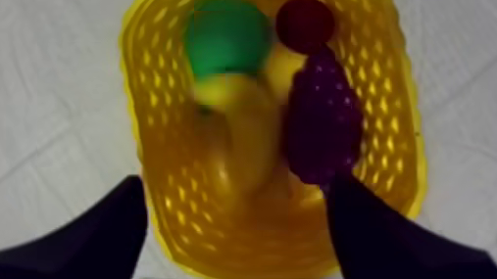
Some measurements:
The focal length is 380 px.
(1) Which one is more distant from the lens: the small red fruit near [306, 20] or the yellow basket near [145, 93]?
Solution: The small red fruit is further away.
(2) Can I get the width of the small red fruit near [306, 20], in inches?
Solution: Close to 1.9 in.
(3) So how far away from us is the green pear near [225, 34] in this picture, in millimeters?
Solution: About 274 mm.
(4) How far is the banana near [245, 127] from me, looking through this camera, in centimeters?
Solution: I'd estimate 28.5 cm.
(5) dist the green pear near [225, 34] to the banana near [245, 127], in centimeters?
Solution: Close to 7.0 cm.
